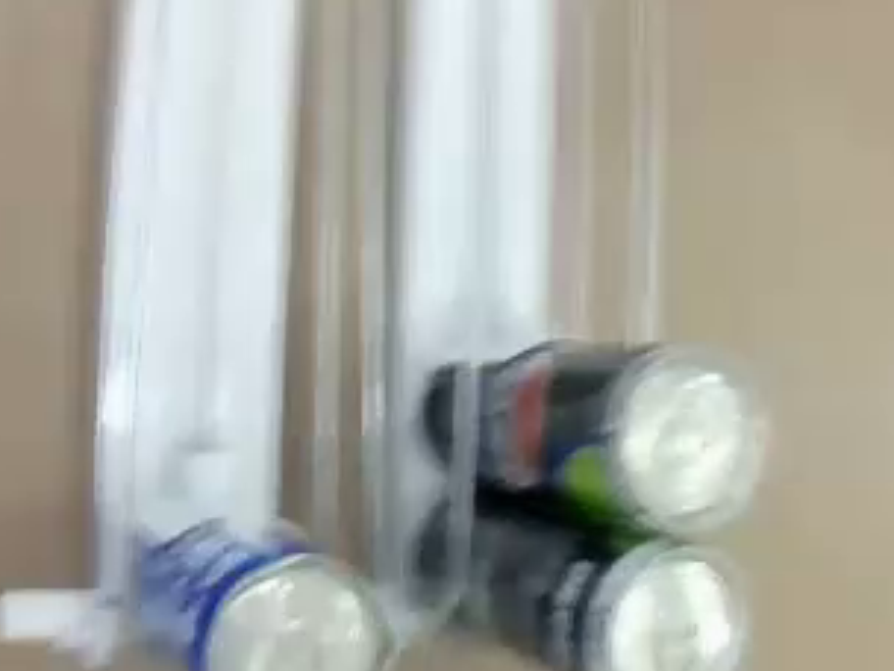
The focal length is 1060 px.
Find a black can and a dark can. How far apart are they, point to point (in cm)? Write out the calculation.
Black can: at (642, 437), depth ≈ 29.9 cm
Dark can: at (642, 619), depth ≈ 30.6 cm
Difference across the image ≈ 5.3 cm
Depth difference = 30.6 - 29.9 = 0.7 cm
Distance = √(difference across the image² + depth difference²) = √(5.3² + 0.7²) = 5.3 cm
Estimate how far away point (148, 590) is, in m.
0.354
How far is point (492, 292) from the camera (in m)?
0.433
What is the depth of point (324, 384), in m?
0.412
